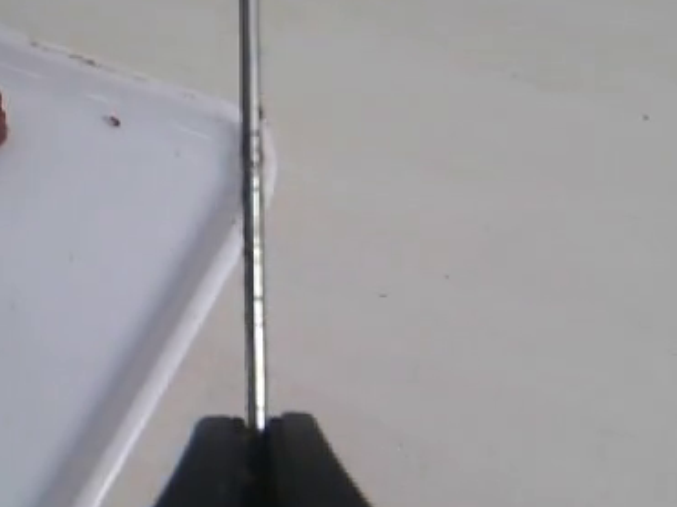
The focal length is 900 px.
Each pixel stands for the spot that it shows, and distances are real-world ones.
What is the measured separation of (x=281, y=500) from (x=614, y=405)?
193 mm

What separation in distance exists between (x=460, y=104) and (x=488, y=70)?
0.058 ft

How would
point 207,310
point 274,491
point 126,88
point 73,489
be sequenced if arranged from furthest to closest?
point 126,88 → point 207,310 → point 73,489 → point 274,491

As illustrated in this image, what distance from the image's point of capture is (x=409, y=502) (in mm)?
256

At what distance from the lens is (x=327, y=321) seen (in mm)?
281

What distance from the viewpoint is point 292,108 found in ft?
1.048

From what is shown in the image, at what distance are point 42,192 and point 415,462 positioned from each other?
15.5cm

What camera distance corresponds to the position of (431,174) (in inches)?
11.97

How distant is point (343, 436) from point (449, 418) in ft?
0.101

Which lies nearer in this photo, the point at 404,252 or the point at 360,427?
the point at 360,427

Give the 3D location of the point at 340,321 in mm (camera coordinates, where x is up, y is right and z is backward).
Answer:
(-21, 0, -281)

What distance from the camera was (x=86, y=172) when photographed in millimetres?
309

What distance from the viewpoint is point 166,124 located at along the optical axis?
316mm

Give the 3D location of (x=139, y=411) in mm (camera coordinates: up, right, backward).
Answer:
(-47, -58, -262)

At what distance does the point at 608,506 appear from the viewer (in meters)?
0.254

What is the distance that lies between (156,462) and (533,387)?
4.41 inches

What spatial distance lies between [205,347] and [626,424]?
123 mm

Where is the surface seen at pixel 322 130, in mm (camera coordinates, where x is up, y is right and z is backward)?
(43, -6, -314)

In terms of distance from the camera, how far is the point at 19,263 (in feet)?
0.963

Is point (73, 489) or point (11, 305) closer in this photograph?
point (73, 489)

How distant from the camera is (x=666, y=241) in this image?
28.9cm

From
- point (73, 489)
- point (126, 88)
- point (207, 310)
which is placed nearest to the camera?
point (73, 489)
